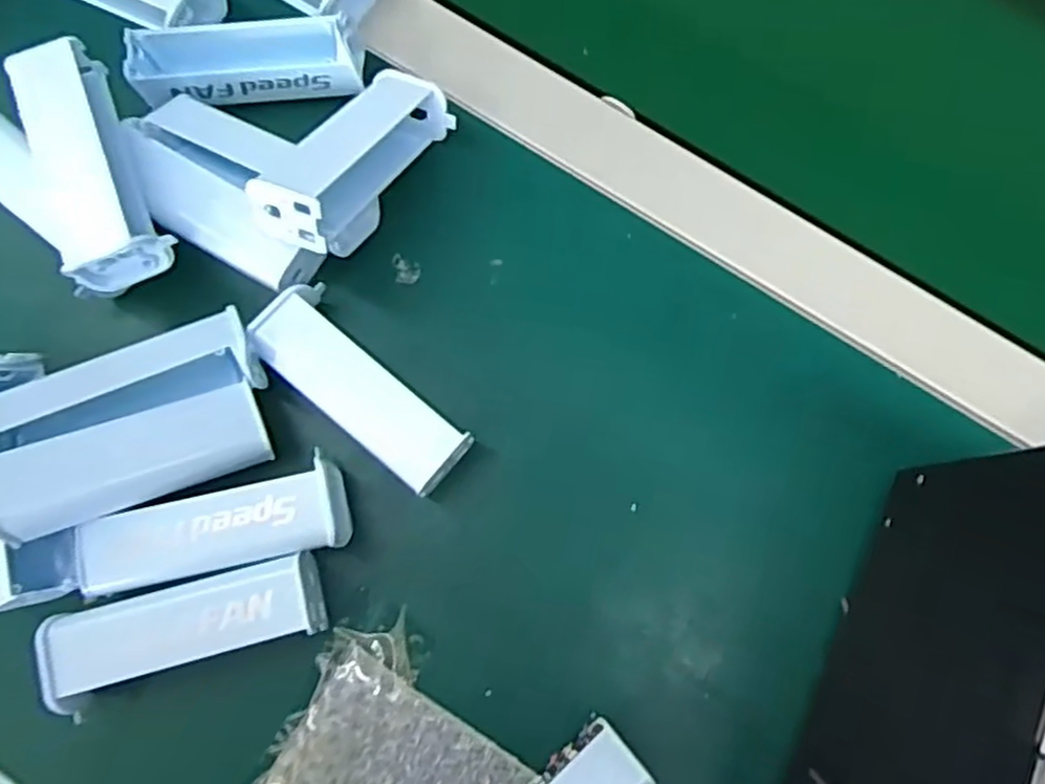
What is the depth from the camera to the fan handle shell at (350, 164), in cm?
33.1
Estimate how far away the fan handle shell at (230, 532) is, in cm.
32.1
